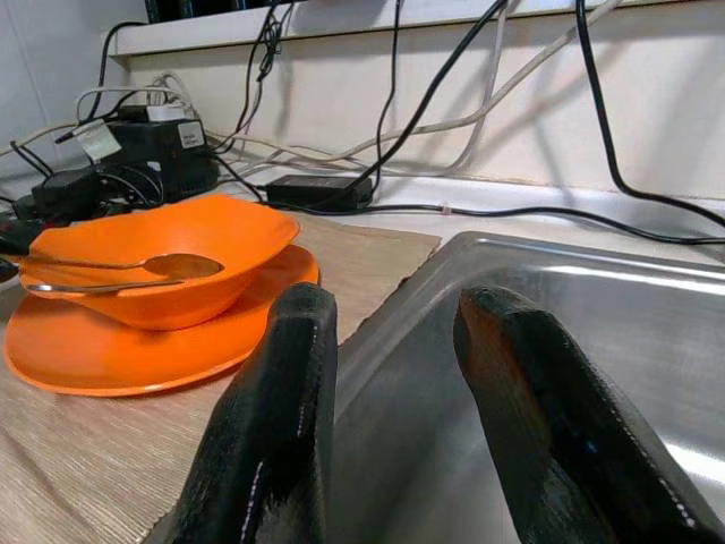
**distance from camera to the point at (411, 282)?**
About 15.9 inches

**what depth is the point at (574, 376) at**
About 2.5 inches

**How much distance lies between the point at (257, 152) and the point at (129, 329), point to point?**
About 16.0 inches

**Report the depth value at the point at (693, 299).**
About 13.4 inches

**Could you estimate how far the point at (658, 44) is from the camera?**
About 14.4 inches

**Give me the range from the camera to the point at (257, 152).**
About 26.3 inches

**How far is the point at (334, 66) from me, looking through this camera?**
About 21.2 inches

